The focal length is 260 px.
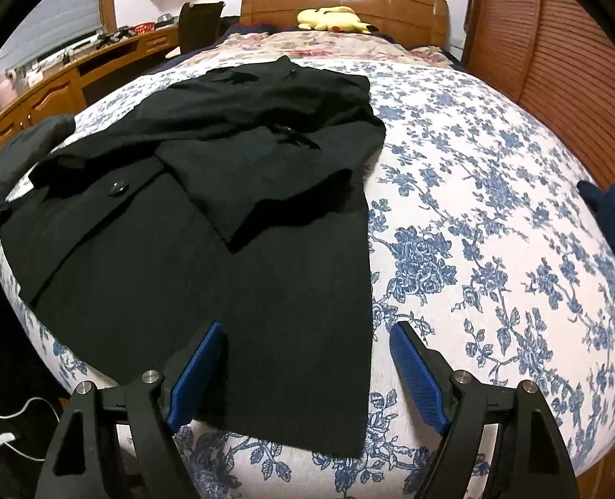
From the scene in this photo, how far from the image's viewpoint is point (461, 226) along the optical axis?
0.591ft

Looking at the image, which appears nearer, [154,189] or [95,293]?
[95,293]

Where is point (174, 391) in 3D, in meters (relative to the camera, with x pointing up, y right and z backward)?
(-0.043, -0.040, -0.063)

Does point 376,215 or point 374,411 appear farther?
point 376,215

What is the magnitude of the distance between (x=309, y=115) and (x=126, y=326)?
10.84 inches

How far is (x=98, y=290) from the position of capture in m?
0.127

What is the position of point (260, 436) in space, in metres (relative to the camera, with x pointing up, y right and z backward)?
(-0.079, -0.019, -0.088)

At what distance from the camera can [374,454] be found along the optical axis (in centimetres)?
8.3

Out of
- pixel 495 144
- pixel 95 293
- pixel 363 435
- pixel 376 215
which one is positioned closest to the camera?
pixel 363 435

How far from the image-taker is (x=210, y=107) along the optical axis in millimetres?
247

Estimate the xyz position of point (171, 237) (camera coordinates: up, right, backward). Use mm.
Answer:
(8, -88, -154)

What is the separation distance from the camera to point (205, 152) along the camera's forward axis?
0.670 ft

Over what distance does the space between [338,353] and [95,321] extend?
14.3 cm

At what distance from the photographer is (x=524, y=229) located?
0.179 meters

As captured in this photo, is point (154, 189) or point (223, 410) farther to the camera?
point (154, 189)

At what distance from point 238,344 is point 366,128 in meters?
0.273

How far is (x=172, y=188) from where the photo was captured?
0.188 m

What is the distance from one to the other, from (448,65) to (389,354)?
4.626 ft

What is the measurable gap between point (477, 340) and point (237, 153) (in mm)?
217

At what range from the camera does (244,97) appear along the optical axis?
0.850ft

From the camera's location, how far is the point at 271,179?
0.166m

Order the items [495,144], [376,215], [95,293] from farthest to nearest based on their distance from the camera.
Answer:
[495,144]
[376,215]
[95,293]

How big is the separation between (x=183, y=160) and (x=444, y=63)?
139.8 centimetres
